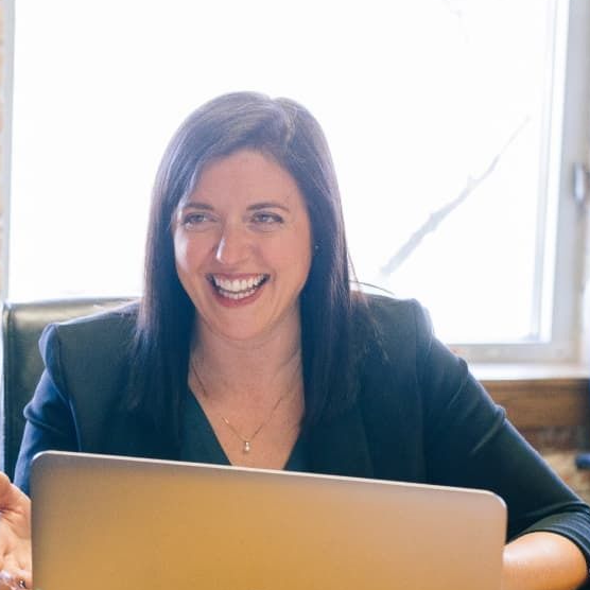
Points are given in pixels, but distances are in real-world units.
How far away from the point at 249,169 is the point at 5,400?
0.47m

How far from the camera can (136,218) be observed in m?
3.14

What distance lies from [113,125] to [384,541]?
2.00 meters

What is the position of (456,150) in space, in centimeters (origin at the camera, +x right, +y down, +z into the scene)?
(35, -31, 335)

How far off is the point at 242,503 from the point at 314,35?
6.88ft

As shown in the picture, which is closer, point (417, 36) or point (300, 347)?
point (300, 347)

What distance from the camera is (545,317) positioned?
3.42 meters

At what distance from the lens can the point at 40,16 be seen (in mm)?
3070

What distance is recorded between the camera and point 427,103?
10.9ft

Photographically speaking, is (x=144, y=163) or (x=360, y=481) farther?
(x=144, y=163)

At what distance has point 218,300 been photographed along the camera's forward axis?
2037mm

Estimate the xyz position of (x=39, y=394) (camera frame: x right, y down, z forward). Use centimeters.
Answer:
(-35, 13, 205)

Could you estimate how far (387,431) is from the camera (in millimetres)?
2078

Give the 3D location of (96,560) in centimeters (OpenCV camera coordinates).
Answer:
(-17, 23, 131)

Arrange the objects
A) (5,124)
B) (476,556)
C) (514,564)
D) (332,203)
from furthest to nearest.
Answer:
(5,124), (332,203), (514,564), (476,556)

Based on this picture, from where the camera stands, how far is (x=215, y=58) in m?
3.17

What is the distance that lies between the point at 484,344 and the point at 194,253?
1439 millimetres

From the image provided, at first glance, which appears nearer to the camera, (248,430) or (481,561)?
(481,561)

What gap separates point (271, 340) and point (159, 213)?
0.23m

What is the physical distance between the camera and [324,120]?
3.25 meters

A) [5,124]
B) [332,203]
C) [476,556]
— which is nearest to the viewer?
[476,556]

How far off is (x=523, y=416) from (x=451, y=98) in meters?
0.71

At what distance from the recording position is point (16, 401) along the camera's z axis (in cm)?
211
